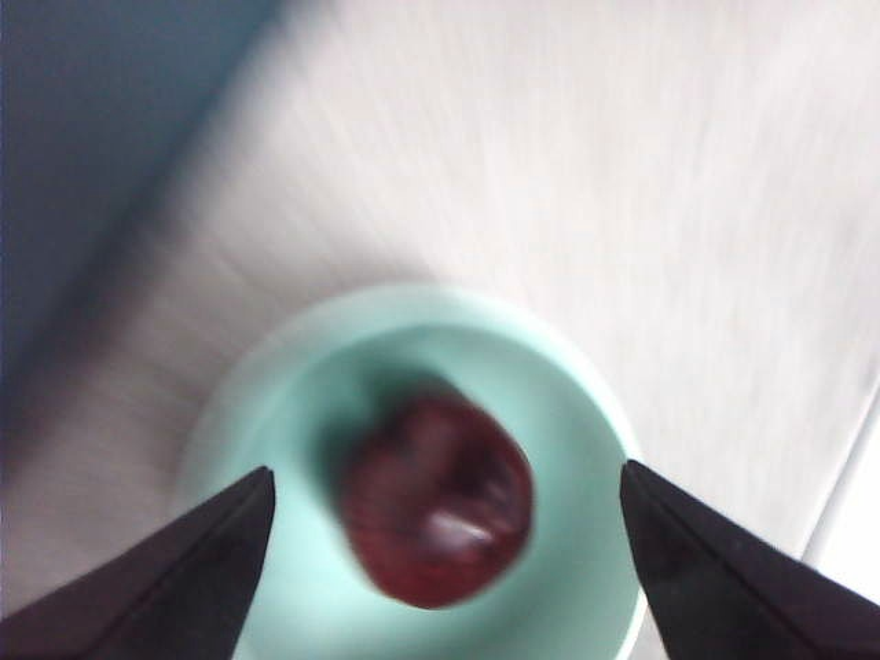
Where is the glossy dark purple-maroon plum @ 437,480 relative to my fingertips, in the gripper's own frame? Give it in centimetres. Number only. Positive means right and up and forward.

-0.4, -2.6, 3.9

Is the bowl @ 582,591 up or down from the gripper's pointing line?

down

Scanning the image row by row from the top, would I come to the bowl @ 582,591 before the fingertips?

no

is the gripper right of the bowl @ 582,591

no

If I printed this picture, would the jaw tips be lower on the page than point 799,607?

no

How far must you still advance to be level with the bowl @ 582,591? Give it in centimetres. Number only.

4.7

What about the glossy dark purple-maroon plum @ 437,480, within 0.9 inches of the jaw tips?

no

